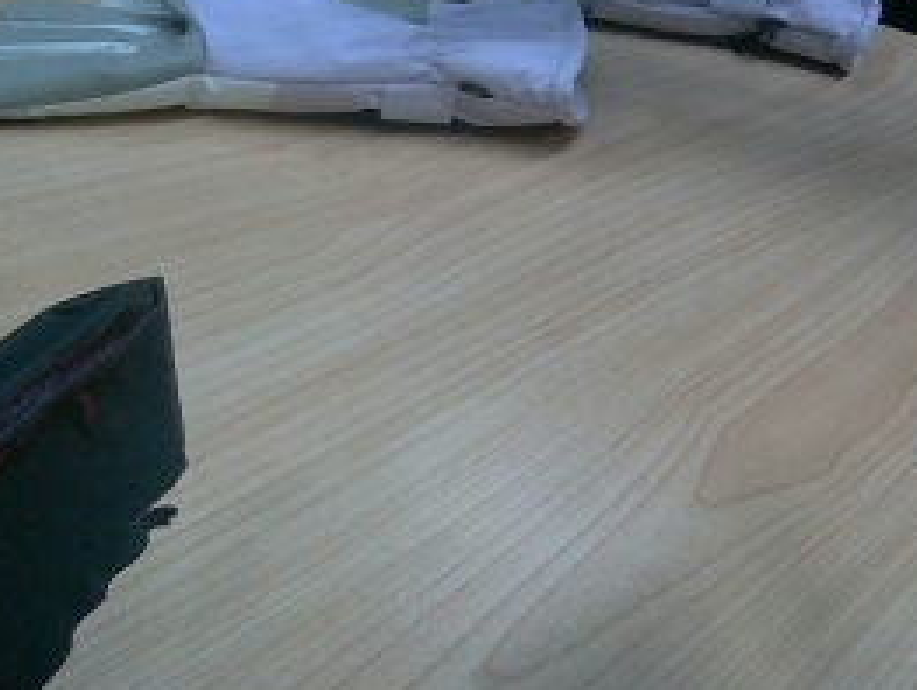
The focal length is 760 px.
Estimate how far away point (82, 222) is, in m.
0.23
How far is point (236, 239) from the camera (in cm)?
22.8
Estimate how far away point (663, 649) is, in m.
0.13
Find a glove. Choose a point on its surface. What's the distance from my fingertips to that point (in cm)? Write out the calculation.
Where the fingertips would meet: at (544, 334), depth: about 11.4 cm
Glove: at (236, 40), depth: about 27.7 cm
Ahead = object depth - fingertip depth = 27.7 - 11.4 = 16.3 cm
Right of the fingertips: about -9.9 cm
Down from the fingertips: about -9.7 cm
Distance = sqrt(ahead^2 + right^2 + down^2) = sqrt(16.3^2 + (-9.9)^2 + (-9.7)^2) = 21.4 cm
